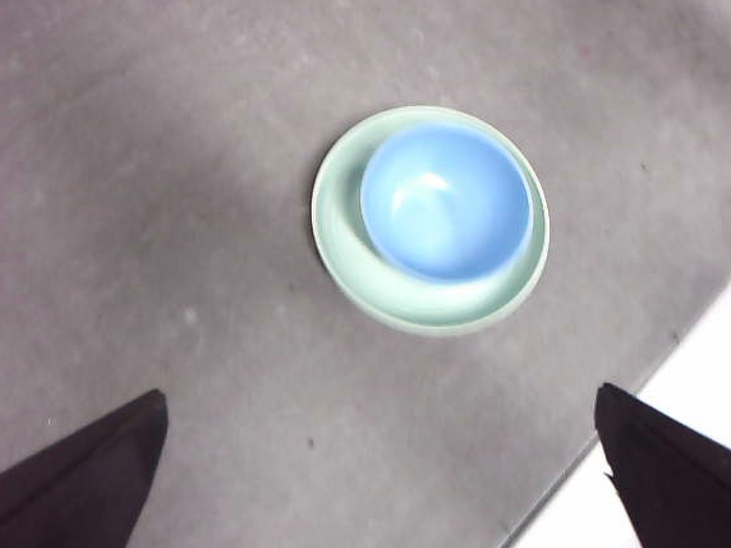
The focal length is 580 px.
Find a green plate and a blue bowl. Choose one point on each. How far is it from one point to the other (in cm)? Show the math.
Green plate: at (413, 304), depth ≈ 47.1 cm
Blue bowl: at (446, 208), depth ≈ 50.4 cm
Gap across the image ≈ 8.7 cm
Depth gap = 50.4 - 47.1 = 3.3 cm
Straight-line distance = sqrt(gap across the image^2 + depth gap^2) = sqrt(8.7^2 + 3.3^2) = 9.3 cm
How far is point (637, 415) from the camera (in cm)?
10.5
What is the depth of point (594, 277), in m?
0.51
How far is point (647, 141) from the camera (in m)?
0.56
